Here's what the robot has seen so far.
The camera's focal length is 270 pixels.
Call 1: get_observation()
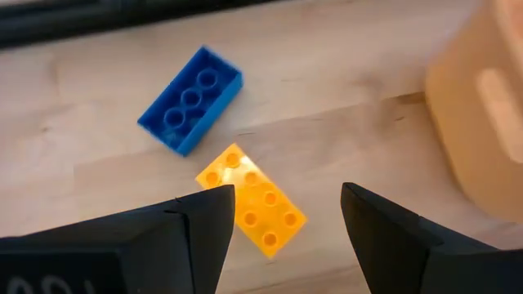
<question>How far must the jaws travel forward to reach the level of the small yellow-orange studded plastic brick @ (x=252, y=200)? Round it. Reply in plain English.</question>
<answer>4 cm in the pointing direction.</answer>
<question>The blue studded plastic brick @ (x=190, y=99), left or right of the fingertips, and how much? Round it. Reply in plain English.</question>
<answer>6 cm left, roughly.</answer>
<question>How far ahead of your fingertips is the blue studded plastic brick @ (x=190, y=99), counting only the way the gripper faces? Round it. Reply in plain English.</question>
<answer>About 7 cm.</answer>
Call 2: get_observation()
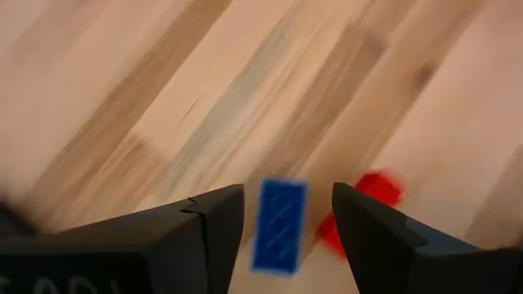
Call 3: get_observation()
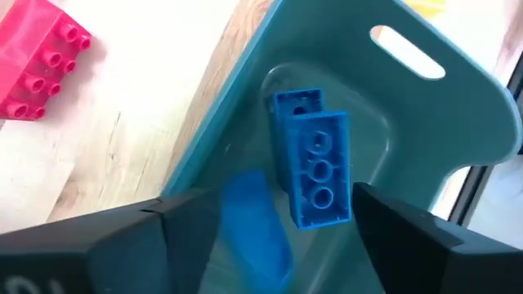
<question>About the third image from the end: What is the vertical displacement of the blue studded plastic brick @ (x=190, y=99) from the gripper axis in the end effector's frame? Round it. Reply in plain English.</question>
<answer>Roughly 3 cm up.</answer>
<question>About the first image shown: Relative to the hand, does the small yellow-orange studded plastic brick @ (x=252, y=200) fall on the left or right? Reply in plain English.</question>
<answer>Hmm, left.</answer>
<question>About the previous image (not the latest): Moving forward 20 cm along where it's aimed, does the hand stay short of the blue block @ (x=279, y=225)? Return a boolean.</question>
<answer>false</answer>
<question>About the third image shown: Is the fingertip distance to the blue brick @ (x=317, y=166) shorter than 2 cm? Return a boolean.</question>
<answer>false</answer>
